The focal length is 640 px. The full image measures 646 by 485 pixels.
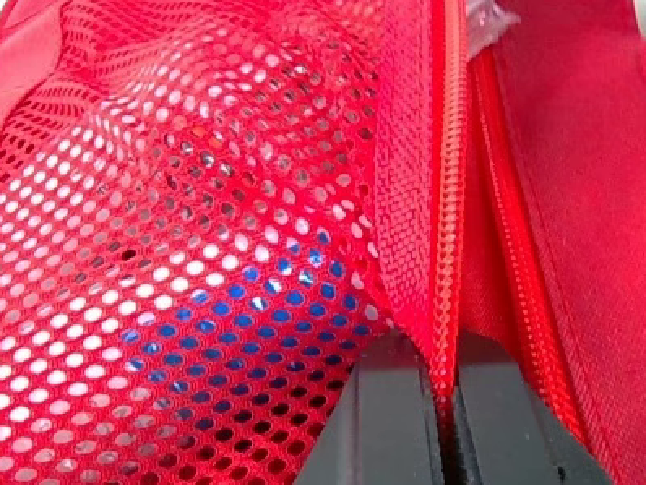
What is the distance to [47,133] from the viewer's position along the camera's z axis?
15.3 centimetres

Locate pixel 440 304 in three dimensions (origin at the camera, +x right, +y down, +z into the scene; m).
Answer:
(0.016, 0.008, 0.084)

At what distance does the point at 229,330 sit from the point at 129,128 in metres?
0.05

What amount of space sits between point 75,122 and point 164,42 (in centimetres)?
2.8

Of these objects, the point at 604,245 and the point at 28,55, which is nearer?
the point at 604,245

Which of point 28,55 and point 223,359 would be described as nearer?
point 223,359

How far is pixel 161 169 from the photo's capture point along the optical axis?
12.5cm

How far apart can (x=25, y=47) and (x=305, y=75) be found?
0.336 ft

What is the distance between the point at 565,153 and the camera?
0.416 ft

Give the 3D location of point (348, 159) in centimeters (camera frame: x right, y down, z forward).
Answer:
(0.5, -1.4, 11.4)

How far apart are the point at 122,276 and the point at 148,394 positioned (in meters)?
0.02

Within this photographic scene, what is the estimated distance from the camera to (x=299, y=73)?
0.424 feet

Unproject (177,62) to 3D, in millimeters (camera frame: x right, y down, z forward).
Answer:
(-30, -37, 138)

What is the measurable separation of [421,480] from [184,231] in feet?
0.23

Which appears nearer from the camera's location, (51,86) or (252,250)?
(252,250)

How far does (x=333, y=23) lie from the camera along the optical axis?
13.9 cm

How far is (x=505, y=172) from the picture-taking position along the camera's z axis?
4.88 inches

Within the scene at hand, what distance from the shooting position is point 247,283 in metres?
0.11

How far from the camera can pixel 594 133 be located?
129 mm

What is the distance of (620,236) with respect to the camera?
111mm

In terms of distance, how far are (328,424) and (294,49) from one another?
8.9 cm
